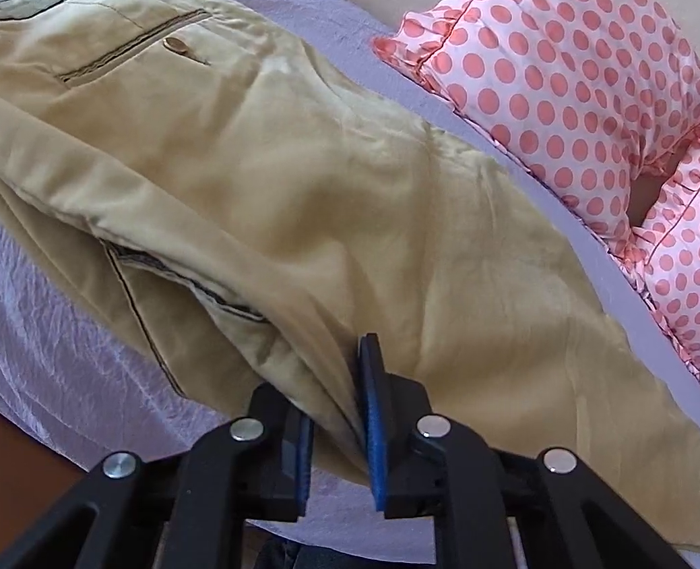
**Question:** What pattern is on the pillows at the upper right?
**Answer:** Pink polka dots

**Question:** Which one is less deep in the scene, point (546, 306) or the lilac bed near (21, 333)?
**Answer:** The lilac bed near (21, 333)

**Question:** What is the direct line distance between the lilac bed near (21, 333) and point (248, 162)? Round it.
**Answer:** 12 centimetres

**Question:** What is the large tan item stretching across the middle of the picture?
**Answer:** It is a pair of trousers.

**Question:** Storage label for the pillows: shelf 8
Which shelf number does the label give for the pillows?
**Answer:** The label says the pillows go on shelf 8.

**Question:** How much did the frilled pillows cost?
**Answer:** Can't tell from the photo

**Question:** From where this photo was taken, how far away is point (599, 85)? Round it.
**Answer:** 43 centimetres

